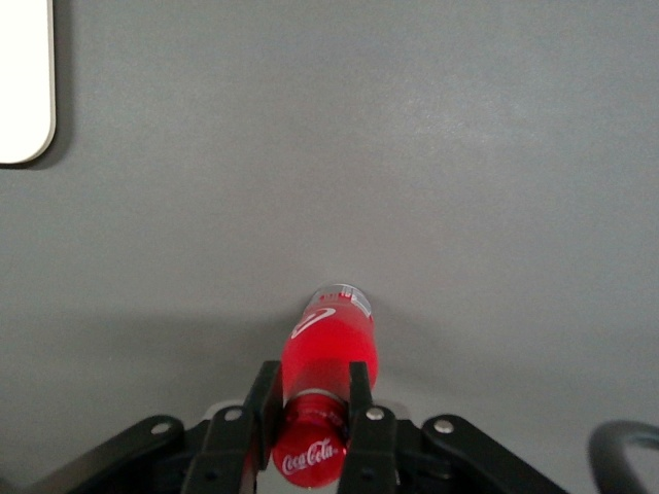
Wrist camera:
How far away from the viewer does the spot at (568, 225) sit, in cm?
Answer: The spot at (568, 225) sits about 31.0 cm away.
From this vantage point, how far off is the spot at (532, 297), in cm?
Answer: 31.6 cm or so.
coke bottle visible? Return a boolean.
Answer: true
